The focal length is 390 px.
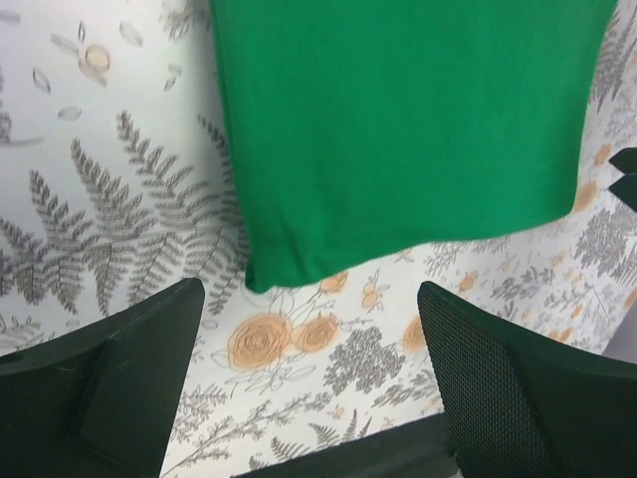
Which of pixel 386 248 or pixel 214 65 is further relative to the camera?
pixel 386 248

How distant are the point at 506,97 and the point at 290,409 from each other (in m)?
0.23

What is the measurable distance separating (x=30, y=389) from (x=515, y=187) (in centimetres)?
24.5

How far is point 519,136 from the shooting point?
22.1 centimetres

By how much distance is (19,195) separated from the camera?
13.7cm

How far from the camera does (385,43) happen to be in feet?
0.54

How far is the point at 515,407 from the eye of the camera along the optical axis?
7.8 centimetres

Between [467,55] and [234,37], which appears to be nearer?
[234,37]

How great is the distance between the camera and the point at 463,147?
0.674ft

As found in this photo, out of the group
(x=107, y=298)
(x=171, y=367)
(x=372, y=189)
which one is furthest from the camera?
(x=372, y=189)

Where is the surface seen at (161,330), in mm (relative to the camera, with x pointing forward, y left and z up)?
(113, 43, -25)

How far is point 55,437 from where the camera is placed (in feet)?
0.22

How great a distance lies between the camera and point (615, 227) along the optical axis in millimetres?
426

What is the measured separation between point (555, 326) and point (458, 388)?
1.430ft

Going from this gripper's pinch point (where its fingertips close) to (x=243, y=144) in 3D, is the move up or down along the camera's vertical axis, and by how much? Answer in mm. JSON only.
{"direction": "up", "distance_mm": 57}

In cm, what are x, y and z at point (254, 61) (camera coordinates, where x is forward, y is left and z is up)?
(14.2, 2.1, 6.6)

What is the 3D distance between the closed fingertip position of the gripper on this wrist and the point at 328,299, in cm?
9.4

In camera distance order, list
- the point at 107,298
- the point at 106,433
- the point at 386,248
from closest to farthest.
the point at 106,433 → the point at 107,298 → the point at 386,248

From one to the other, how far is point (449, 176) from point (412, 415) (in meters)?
0.26

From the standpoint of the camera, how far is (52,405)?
6.6 cm

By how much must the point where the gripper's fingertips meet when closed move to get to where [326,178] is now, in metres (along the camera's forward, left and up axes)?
(0.027, -0.009, 0.047)

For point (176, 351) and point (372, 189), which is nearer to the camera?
point (176, 351)

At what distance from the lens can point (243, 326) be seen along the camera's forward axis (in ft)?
0.70

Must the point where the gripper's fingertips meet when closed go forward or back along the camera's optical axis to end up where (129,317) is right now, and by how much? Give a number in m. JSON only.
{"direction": "back", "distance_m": 0.046}

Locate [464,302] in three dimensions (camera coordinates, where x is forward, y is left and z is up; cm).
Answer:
(11.9, -4.7, -1.8)

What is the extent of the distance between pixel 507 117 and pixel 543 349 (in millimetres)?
168

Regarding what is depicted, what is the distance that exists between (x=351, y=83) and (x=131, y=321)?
4.90 inches
